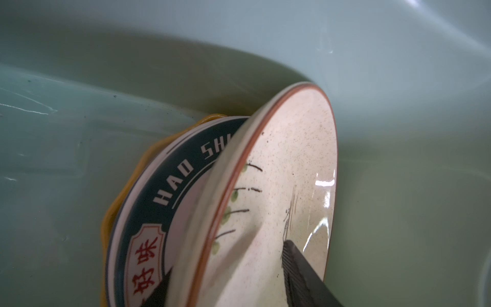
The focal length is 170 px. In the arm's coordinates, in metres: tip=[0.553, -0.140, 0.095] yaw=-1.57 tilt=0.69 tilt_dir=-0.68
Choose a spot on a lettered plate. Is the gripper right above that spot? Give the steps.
Lettered plate: at (183, 163)
Spot straight below the gripper: (240, 249)
Offset right in the image ≈ -0.027 m
Offset up in the image ≈ 0.043 m
Image right, in the arm's axes = (cos(yaw), sin(yaw)) = (cos(-1.57), sin(-1.57)) = (0.001, -1.000)
Image up, in the arm's axes = (-sin(yaw), cos(yaw)) = (1.000, 0.001)
Move = offset right × image right + offset up × image up = -0.027 × (0.001, -1.000) + 0.043 × (1.000, 0.001) = (0.043, 0.027) m
Target = tip + move = (0.553, -0.140) + (0.043, 0.027) = (0.596, -0.113) m
Length of the move = √(0.043² + 0.027²) = 0.051 m
Lined up (within 0.02 m)? 0.051 ≥ 0.02, so no
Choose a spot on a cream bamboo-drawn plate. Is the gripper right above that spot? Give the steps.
Cream bamboo-drawn plate: at (266, 201)
Spot straight below the gripper: (240, 249)
Offset right in the image ≈ 0.018 m
Offset up in the image ≈ 0.022 m
Image right, in the arm's axes = (cos(yaw), sin(yaw)) = (cos(-1.57), sin(-1.57)) = (0.001, -1.000)
Image up, in the arm's axes = (-sin(yaw), cos(yaw)) = (1.000, 0.001)
Move = offset right × image right + offset up × image up = 0.018 × (0.001, -1.000) + 0.022 × (1.000, 0.001) = (0.022, -0.018) m
Target = tip + move = (0.553, -0.140) + (0.022, -0.018) = (0.575, -0.158) m
Length of the move = √(0.022² + (-0.018)²) = 0.028 m
Lined up (within 0.02 m)? 0.028 ≥ 0.02, so no
